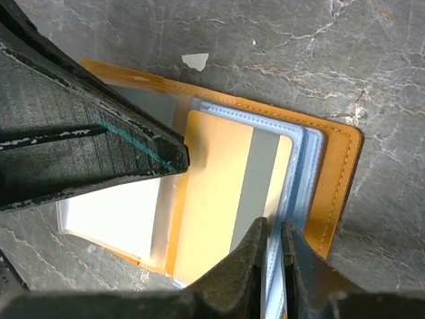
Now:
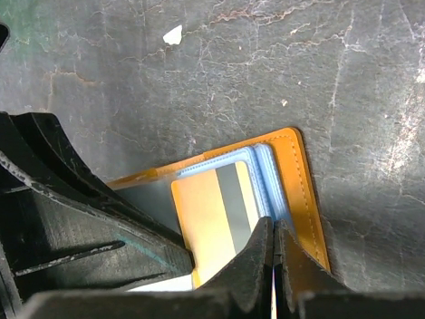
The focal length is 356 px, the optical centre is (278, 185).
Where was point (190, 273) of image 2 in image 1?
hidden
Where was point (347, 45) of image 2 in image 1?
[384, 149]
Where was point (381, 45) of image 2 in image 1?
[415, 162]
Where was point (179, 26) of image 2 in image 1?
[205, 54]
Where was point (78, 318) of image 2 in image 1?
on the gripper
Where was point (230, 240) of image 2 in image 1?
hidden
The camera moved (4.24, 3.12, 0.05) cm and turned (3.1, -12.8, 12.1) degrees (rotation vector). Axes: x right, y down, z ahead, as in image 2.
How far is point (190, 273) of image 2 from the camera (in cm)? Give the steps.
Match in image 1: hidden, so can't triangulate
Depth ≈ 18.5 cm
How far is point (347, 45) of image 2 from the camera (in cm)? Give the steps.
Match in image 1: (384, 149)
Lens distortion: small
Without the rotation = (384, 149) rotated by (-3.1, 12.8, -12.1) degrees = (468, 134)
Parallax in x = 468 - 347 = 121 px
Pixels from centre = 468 - 278 = 190 px
Depth = (focal length × move right - pixels from centre × move ahead) / parallax = (356 × 4.24 - 190 × 0.05) / 121 = (1509.44 - 9.5) / 121 = 1499.94 / 121 = 12.4 cm
